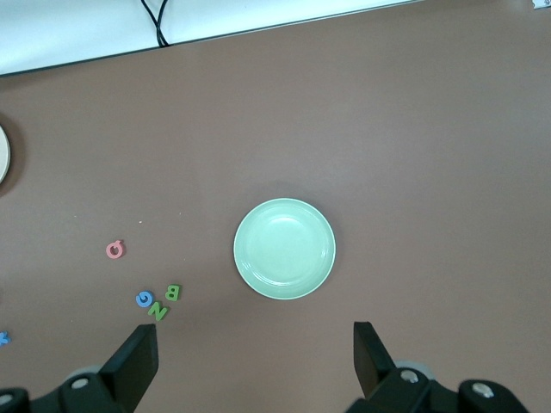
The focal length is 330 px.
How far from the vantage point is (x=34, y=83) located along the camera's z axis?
671 millimetres

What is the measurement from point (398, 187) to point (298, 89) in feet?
0.924

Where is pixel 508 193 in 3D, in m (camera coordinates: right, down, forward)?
(0.470, -0.030, 0.672)

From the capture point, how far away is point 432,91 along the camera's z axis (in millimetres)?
671

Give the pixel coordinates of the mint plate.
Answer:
[284,248]

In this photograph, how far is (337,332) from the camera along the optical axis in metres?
0.673

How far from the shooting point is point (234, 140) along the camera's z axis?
26.46 inches

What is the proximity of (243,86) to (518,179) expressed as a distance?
0.591 meters

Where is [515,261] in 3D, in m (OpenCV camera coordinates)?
(0.484, 0.111, 0.672)

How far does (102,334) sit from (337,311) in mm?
480

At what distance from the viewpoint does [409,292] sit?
673mm

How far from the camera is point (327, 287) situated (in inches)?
26.50

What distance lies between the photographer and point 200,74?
67.2cm

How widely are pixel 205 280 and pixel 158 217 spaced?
0.519 feet

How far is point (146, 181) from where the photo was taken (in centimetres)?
67.2
